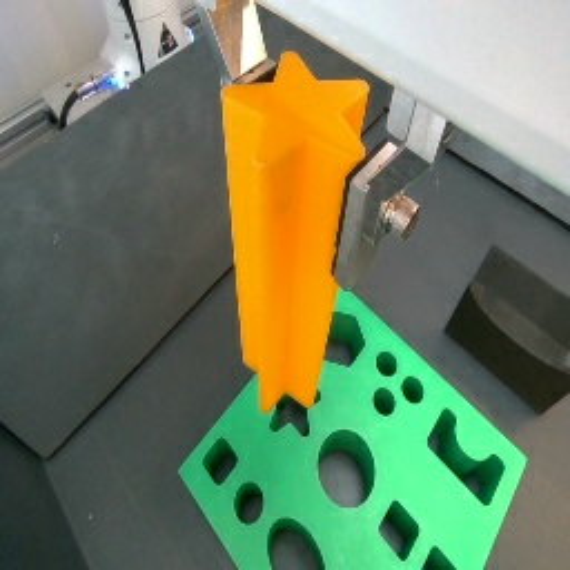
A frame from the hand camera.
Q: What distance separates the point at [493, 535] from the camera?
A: It's roughly 289 millimetres from the lens.
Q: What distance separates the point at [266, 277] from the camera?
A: It's roughly 140 millimetres from the lens.
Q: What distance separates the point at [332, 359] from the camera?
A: It's roughly 418 millimetres from the lens.
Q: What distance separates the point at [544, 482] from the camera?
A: It's roughly 350 millimetres from the lens.
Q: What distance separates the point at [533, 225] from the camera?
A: It's roughly 499 millimetres from the lens.
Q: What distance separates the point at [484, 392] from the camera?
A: It's roughly 392 millimetres from the lens.
